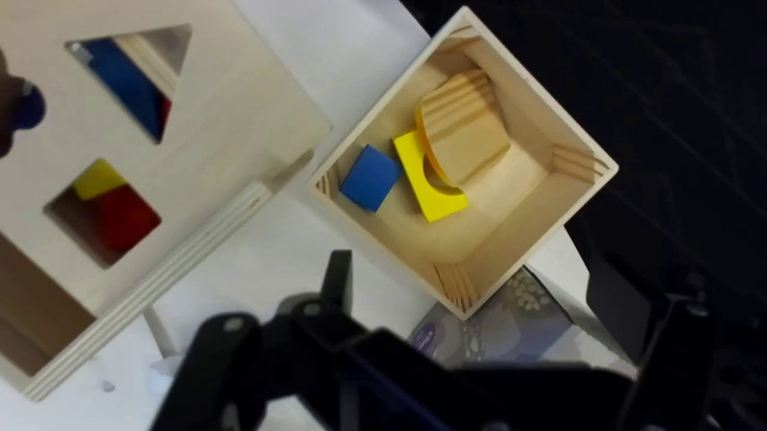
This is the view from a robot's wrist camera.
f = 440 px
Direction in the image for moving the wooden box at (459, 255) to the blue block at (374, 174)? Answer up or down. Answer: up
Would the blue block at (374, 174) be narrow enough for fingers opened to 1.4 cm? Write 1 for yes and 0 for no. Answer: 0
